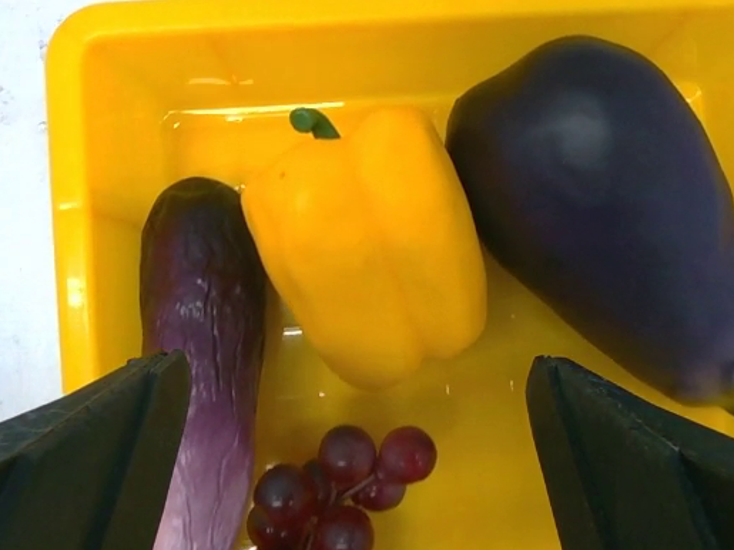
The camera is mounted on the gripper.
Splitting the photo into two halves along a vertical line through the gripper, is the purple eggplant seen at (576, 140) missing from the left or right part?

Left.

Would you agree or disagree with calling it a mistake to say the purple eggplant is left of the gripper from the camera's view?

Agree.

